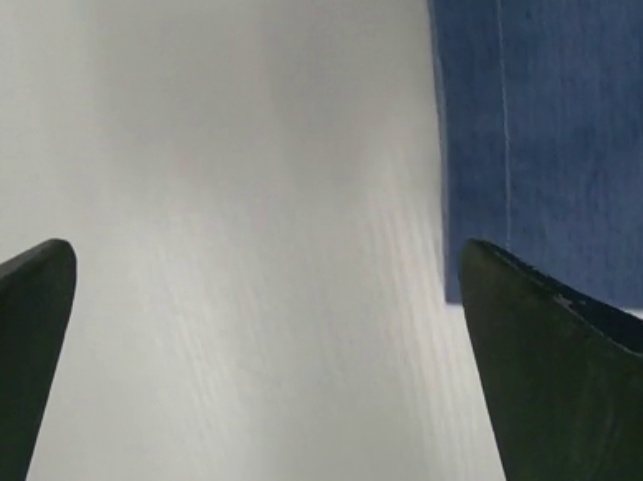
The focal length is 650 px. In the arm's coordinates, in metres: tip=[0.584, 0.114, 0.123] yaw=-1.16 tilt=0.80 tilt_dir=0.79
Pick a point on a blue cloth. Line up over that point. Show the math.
Blue cloth: at (612, 5)
Going straight down, the gripper lands at: (359, 181)
Error right in the picture ≈ 0.077 m
Error up in the picture ≈ 0.060 m
Picture right, in the arm's axes = (cos(yaw), sin(yaw)) = (cos(-1.16), sin(-1.16)) = (0.399, -0.917)
Picture up, in the arm's axes = (-sin(yaw), cos(yaw)) = (0.917, 0.399)
Move = error right × picture right + error up × picture up = 0.077 × (0.399, -0.917) + 0.060 × (0.917, 0.399) = (0.086, -0.047) m
New position = tip + move = (0.584, 0.114) + (0.086, -0.047) = (0.670, 0.067) m
Length of the move = √(0.086² + (-0.047)²) = 0.098 m
Already lined up (within 0.02 m)? 0.098 ≥ 0.02, so no
